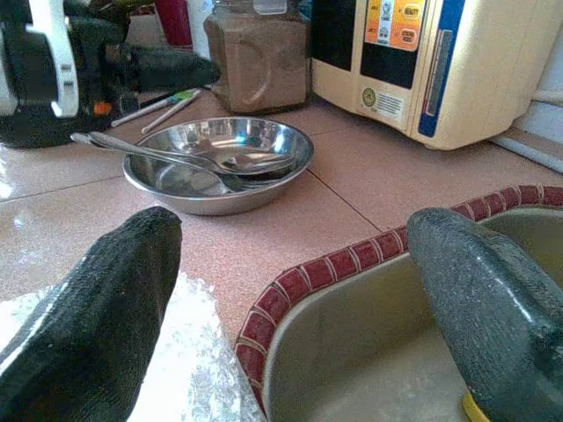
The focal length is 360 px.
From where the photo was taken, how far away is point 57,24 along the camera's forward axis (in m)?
0.208

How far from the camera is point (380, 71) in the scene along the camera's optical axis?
346 mm

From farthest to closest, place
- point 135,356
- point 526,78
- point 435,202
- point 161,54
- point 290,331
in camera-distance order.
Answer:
point 526,78, point 435,202, point 161,54, point 290,331, point 135,356

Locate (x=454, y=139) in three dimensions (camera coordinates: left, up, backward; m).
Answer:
(-0.158, 0.060, -0.314)

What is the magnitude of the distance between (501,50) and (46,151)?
46.2 centimetres

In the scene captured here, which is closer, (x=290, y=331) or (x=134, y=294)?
(x=134, y=294)

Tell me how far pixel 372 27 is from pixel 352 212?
0.192 m

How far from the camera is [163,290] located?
85mm

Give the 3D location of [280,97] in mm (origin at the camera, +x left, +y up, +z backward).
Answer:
(-2, 138, -445)

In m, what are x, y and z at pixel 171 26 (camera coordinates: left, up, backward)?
(0.190, 0.318, -0.621)

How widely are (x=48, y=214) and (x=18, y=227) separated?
22 mm

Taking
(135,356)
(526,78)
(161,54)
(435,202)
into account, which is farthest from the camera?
(526,78)

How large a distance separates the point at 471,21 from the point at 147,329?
303 millimetres

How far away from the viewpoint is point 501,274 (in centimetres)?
6.4

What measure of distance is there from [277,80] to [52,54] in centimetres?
26.6

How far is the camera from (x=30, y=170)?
35.6 cm

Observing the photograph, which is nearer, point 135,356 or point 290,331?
point 135,356

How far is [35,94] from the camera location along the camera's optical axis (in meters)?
0.218

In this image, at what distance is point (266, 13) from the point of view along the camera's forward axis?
1.270 feet

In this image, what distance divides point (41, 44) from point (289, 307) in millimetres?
217

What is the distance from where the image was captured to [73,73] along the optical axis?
21.9cm

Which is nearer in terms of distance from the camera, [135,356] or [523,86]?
[135,356]

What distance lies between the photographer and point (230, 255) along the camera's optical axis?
243 mm
